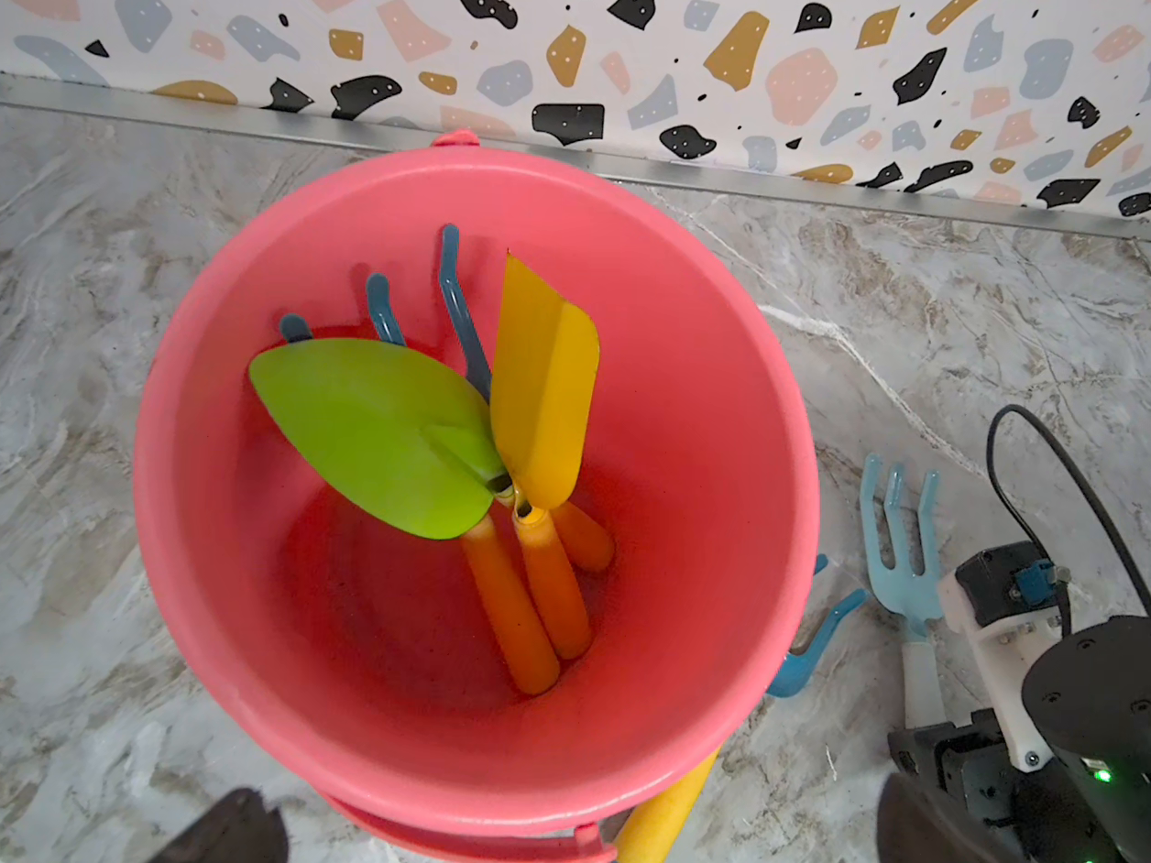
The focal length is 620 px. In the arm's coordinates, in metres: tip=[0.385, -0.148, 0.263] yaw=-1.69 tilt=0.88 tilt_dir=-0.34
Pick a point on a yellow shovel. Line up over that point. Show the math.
Yellow shovel: pixel (545, 387)
Going straight down, the gripper lands at: (508, 781)
Gap right in the image: about 0.010 m
Gap up in the image: about 0.118 m
Image right, in the arm's axes = (cos(yaw), sin(yaw)) = (cos(-1.69), sin(-1.69)) = (-0.119, -0.993)
Image up, in the arm's axes = (-sin(yaw), cos(yaw)) = (0.993, -0.119)
Move = gap right * image right + gap up * image up = 0.010 * (-0.119, -0.993) + 0.118 * (0.993, -0.119) = (0.116, -0.024) m
New position = tip + move = (0.385, -0.148) + (0.116, -0.024) = (0.501, -0.172) m
Length of the move = sqrt(0.116^2 + (-0.024)^2) = 0.118 m
Already lined up (within 0.02 m)? 0.118 >= 0.02, so no
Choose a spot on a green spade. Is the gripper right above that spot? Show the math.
Green spade: pixel (378, 435)
Going straight down, the gripper lands at: (508, 781)
Gap right in the image: about -0.047 m
Gap up in the image: about 0.105 m
Image right, in the arm's axes = (cos(yaw), sin(yaw)) = (cos(-1.69), sin(-1.69)) = (-0.119, -0.993)
Image up, in the arm's axes = (-sin(yaw), cos(yaw)) = (0.993, -0.119)
Move = gap right * image right + gap up * image up = -0.047 * (-0.119, -0.993) + 0.105 * (0.993, -0.119) = (0.110, 0.034) m
New position = tip + move = (0.385, -0.148) + (0.110, 0.034) = (0.495, -0.114) m
Length of the move = sqrt(0.110^2 + 0.034^2) = 0.115 m
Lined up (within 0.02 m)? 0.115 >= 0.02, so no
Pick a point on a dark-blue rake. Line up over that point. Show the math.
Dark-blue rake: pixel (460, 303)
Going straight down, the gripper lands at: (508, 781)
Gap right in the image: about -0.022 m
Gap up in the image: about 0.166 m
Image right, in the arm's axes = (cos(yaw), sin(yaw)) = (cos(-1.69), sin(-1.69)) = (-0.119, -0.993)
Image up, in the arm's axes = (-sin(yaw), cos(yaw)) = (0.993, -0.119)
Move = gap right * image right + gap up * image up = -0.022 * (-0.119, -0.993) + 0.166 * (0.993, -0.119) = (0.167, 0.002) m
New position = tip + move = (0.385, -0.148) + (0.167, 0.002) = (0.552, -0.146) m
Length of the move = sqrt(0.167^2 + 0.002^2) = 0.167 m
Already lined up (within 0.02 m)? 0.167 >= 0.02, so no
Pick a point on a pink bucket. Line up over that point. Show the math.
Pink bucket: pixel (777, 426)
Going straight down, the gripper lands at: (508, 781)
Gap right in the image: about 0.092 m
Gap up in the image: about 0.107 m
Image right, in the arm's axes = (cos(yaw), sin(yaw)) = (cos(-1.69), sin(-1.69)) = (-0.119, -0.993)
Image up, in the arm's axes = (-sin(yaw), cos(yaw)) = (0.993, -0.119)
Move = gap right * image right + gap up * image up = 0.092 * (-0.119, -0.993) + 0.107 * (0.993, -0.119) = (0.095, -0.104) m
New position = tip + move = (0.385, -0.148) + (0.095, -0.104) = (0.480, -0.252) m
Length of the move = sqrt(0.095^2 + (-0.104)^2) = 0.141 m
Already lined up (within 0.02 m)? 0.141 >= 0.02, so no
